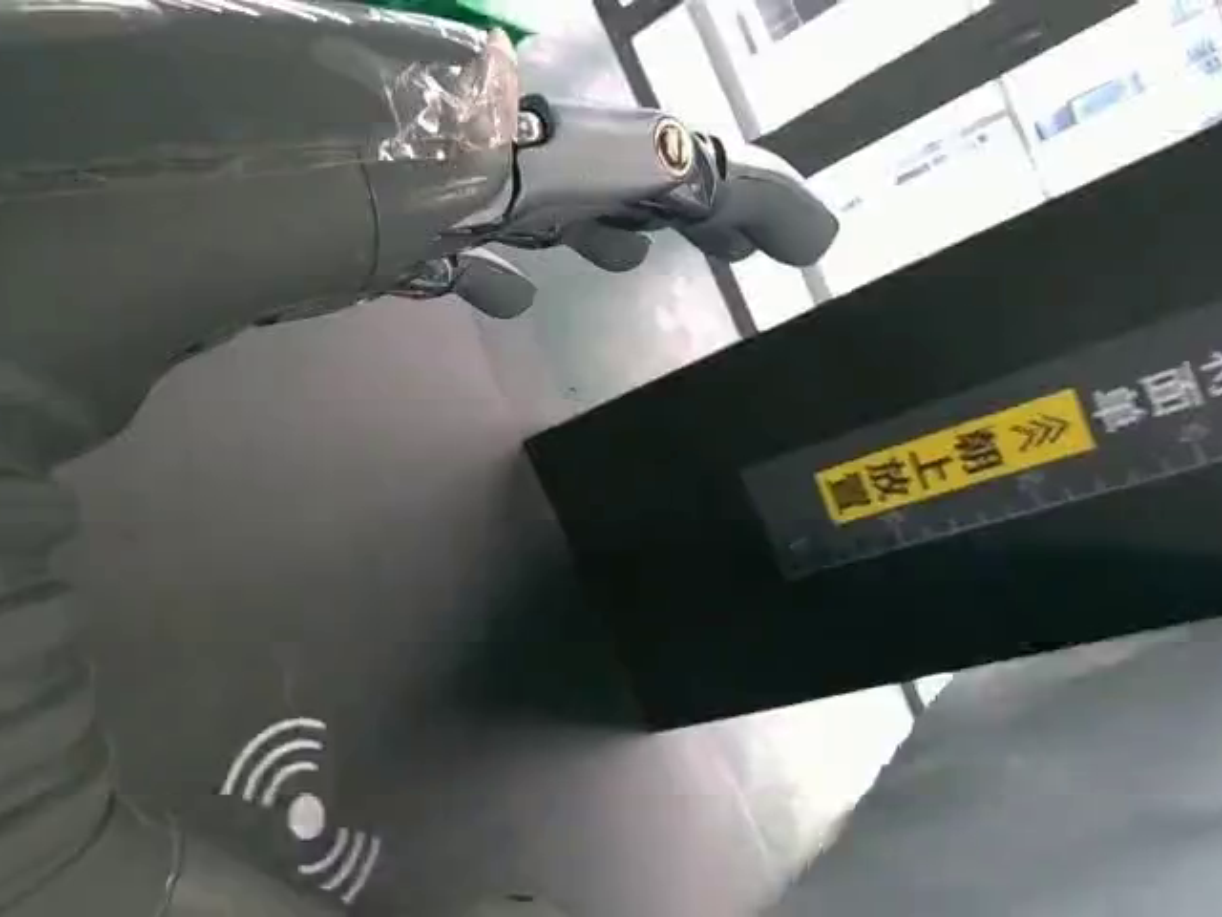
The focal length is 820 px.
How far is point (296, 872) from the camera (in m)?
0.213
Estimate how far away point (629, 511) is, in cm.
34.4
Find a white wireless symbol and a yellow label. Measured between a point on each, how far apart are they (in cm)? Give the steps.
White wireless symbol: at (283, 749), depth: about 22.2 cm
Yellow label: at (1032, 434), depth: about 26.8 cm
Gap in the image plane: about 24.3 cm
Depth gap = 26.8 - 22.2 = 4.6 cm
Total distance = sqrt(gap in the image plane^2 + depth gap^2) = sqrt(24.3^2 + 4.6^2) = 24.7 cm
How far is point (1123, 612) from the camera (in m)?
0.269
